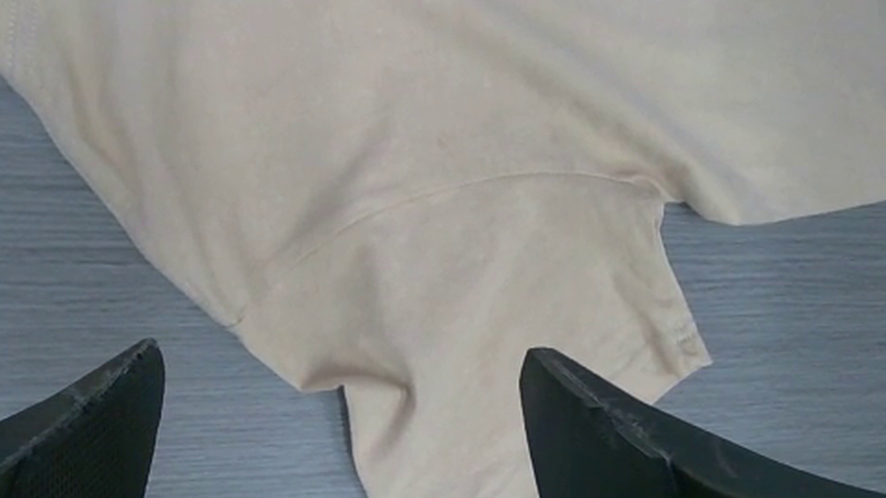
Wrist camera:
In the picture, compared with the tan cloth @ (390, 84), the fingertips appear lower.
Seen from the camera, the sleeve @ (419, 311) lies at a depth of 13.0 inches.
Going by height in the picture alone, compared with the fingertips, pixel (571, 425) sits lower.
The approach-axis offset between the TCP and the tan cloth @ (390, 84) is 7.4 inches.
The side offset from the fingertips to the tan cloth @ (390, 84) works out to 0.6 inches to the right.
